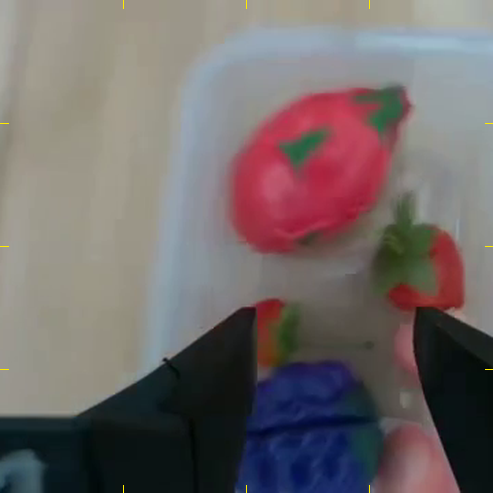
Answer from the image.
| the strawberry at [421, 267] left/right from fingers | right by 0.032 m |
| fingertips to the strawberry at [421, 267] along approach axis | 0.039 m |
